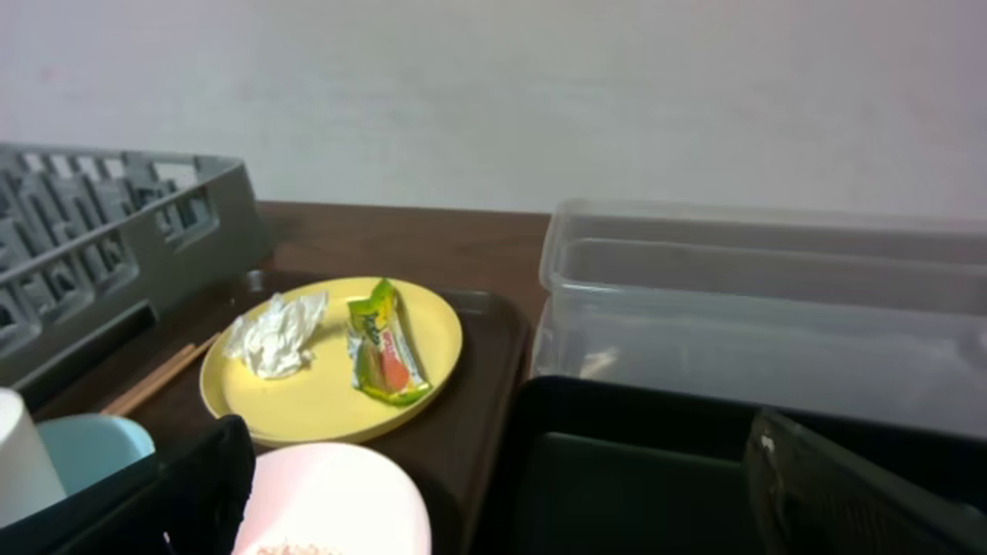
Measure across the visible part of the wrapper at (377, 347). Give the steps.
True size ≈ 4.3 cm
Opposite edges: (352, 356), (408, 337)
Size in the image = √((408 − 352)² + (356 − 337)²) = 59 px
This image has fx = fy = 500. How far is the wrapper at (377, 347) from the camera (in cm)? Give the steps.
Distance from the camera = focal length × true size ÷ size in the image = 500 × 4.3 ÷ 59 = 36.4 cm
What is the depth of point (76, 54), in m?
0.621
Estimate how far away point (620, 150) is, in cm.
56.4
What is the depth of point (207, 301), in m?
0.449
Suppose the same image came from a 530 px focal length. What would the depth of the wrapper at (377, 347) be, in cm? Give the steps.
Distance from the camera = focal length × true size ÷ size in the image = 530 × 4.3 ÷ 59 = 38.6 cm
